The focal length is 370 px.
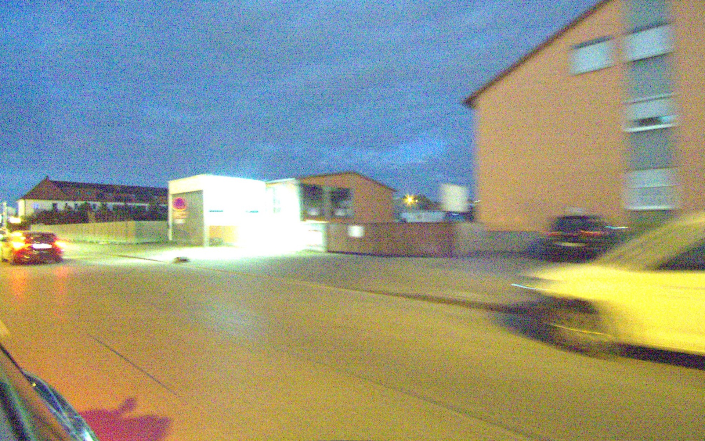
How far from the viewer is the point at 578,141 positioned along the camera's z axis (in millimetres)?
15895

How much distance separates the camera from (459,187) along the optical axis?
55.5ft

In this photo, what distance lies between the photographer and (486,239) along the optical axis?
18.6m

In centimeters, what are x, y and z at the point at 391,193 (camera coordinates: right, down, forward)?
(356, -204, 2956)

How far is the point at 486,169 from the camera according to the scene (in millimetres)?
18544

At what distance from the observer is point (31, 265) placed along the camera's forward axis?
15.1 m

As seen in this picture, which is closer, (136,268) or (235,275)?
(235,275)

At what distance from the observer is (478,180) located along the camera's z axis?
18.8m

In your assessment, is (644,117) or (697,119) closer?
(697,119)

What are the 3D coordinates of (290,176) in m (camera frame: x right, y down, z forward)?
(-3.43, -2.52, 22.10)

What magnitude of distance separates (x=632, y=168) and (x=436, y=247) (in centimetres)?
838

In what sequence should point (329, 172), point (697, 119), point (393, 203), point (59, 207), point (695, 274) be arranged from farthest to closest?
point (59, 207) → point (393, 203) → point (329, 172) → point (697, 119) → point (695, 274)

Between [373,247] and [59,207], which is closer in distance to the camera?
[373,247]

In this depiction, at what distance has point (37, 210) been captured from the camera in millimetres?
74461

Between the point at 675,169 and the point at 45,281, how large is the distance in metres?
21.4

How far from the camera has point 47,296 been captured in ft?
25.7

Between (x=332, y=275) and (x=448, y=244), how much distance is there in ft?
22.3

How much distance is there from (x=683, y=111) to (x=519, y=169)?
19.6 ft

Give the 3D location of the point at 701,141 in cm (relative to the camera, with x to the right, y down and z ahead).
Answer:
(1291, -275, 1335)

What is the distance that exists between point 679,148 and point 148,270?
20.1 m

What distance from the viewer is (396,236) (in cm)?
1734

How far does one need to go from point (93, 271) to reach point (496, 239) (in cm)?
1716

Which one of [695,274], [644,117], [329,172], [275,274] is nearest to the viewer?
[695,274]
